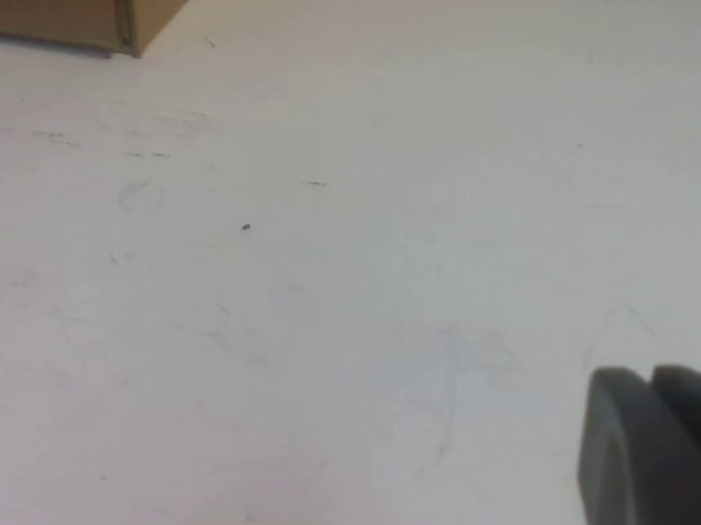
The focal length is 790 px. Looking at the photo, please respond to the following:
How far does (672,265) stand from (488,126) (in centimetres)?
13.1

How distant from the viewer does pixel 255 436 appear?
0.27 metres

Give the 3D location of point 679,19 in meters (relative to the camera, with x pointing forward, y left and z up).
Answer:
(0.577, -0.234, 0.174)

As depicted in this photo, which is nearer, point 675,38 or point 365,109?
point 365,109

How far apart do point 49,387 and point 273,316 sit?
3.37 inches

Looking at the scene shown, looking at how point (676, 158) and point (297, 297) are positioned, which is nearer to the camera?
point (297, 297)

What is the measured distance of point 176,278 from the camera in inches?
12.80

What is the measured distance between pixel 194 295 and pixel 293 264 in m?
0.04

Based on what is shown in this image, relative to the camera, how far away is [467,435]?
0.28 meters

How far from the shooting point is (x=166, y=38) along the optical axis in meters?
0.49

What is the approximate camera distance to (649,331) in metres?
0.32

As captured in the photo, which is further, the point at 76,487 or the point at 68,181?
the point at 68,181

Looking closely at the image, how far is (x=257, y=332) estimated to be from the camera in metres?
0.30

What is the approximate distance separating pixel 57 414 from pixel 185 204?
12.7cm

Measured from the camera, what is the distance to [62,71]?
45.2 centimetres

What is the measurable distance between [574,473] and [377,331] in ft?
0.29

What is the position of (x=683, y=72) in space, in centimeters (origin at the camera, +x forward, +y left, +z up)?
(50.9, -21.0, 12.0)

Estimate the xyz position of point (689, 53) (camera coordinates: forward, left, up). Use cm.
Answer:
(53.3, -22.4, 13.8)

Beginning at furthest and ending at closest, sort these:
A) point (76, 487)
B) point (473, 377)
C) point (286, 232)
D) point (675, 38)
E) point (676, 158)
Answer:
point (675, 38) → point (676, 158) → point (286, 232) → point (473, 377) → point (76, 487)

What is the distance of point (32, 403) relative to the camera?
272 mm

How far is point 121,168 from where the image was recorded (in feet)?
1.26

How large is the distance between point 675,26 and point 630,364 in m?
0.35

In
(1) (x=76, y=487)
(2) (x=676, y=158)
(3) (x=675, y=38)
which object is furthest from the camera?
(3) (x=675, y=38)
